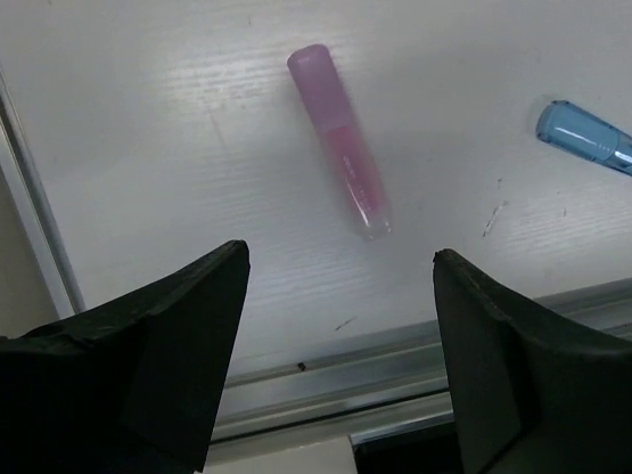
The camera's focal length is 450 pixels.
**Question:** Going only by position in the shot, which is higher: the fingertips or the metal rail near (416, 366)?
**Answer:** The fingertips are higher in the shot.

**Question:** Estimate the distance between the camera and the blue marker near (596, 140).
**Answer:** 27.4 centimeters from the camera.

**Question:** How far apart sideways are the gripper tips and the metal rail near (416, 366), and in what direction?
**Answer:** About 4.9 centimeters to the right, I think.

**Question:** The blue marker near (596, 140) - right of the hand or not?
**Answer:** Yes.

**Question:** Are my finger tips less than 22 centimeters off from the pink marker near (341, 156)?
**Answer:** Yes.

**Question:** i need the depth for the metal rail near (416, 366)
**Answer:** That's 32.0 centimeters.

